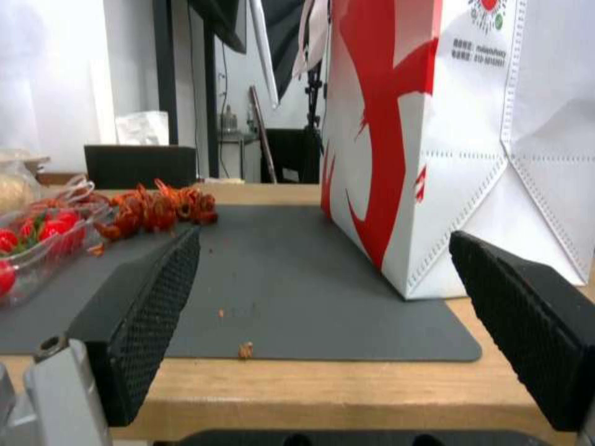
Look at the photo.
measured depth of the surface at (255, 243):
15.1 inches
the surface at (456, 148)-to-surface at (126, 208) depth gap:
6.6 inches
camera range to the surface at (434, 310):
9.8 inches
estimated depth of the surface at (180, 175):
28.0 inches
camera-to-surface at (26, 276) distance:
10.2 inches
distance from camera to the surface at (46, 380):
2.4 inches
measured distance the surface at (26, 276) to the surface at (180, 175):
18.6 inches
